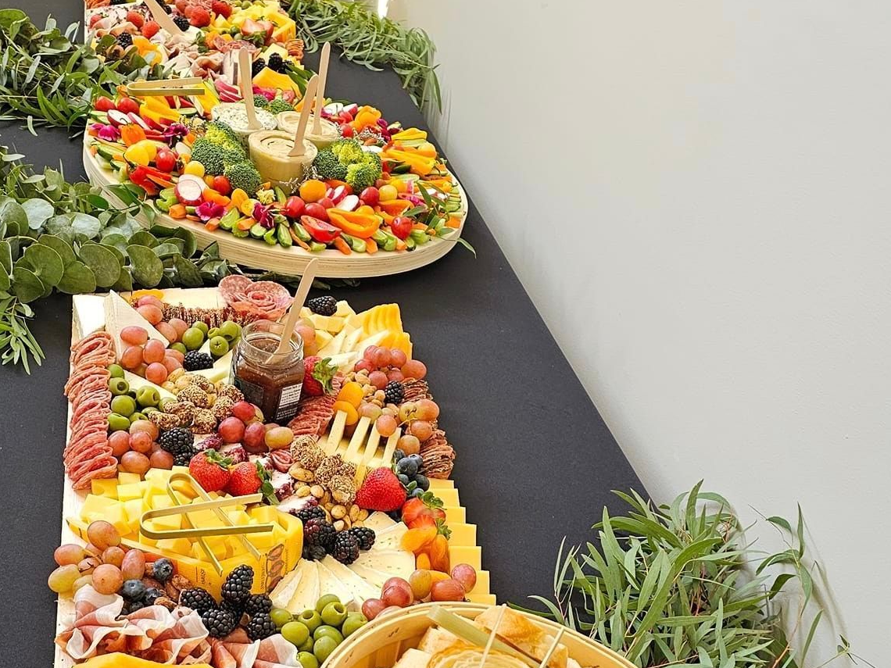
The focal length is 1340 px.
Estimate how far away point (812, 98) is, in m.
1.125
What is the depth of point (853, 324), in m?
1.069
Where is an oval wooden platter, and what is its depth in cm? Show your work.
Pixel: (296, 258)
Endpoints: (88, 177), (440, 258)
Span in pixels = √((440 − 88)² + (258 − 177)²) = 361 px
True span ≈ 41.8 cm
Depth = focal length × true span / span in pixels = 1340 × 41.8 / 361 = 155.2 cm
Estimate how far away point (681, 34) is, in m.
1.328
